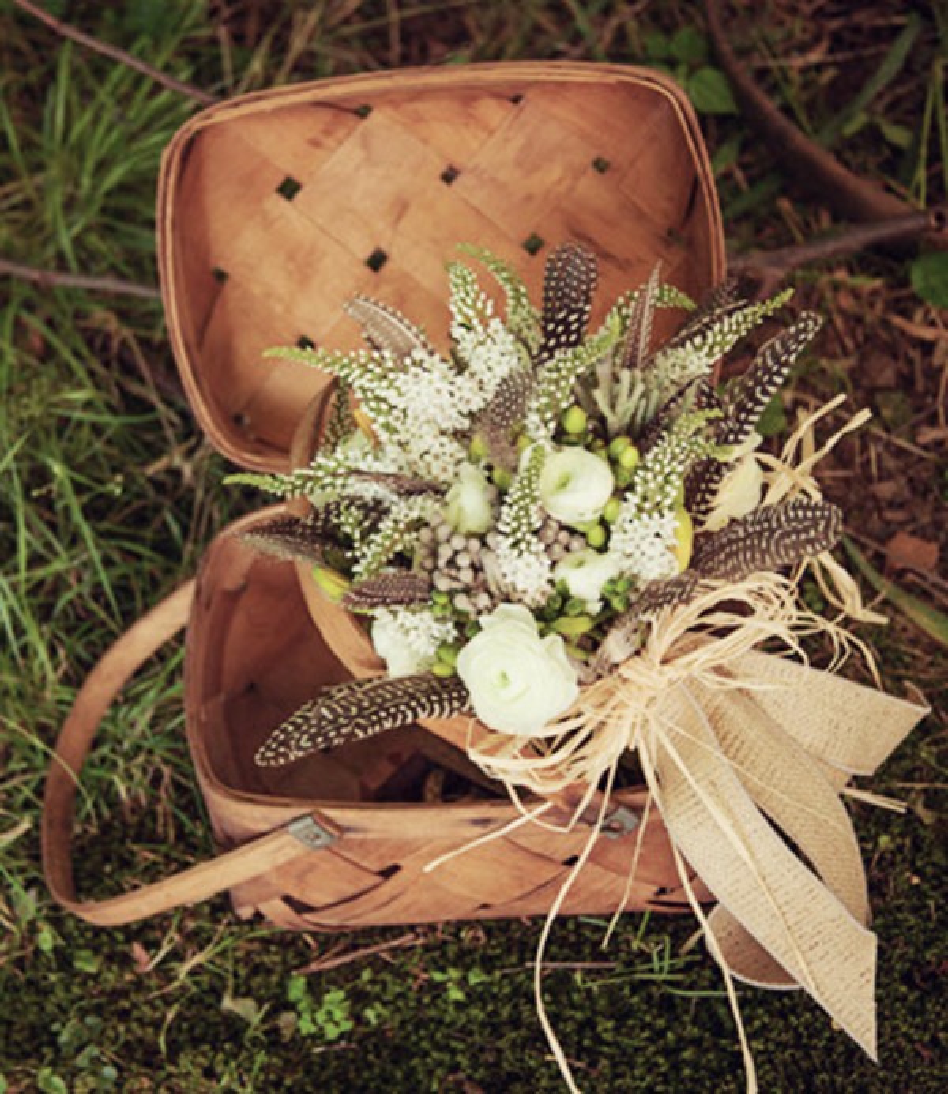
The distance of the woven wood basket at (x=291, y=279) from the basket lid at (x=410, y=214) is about 3.0 inches.
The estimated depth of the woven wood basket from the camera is 42.5 inches.
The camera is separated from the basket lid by 42.3 inches.
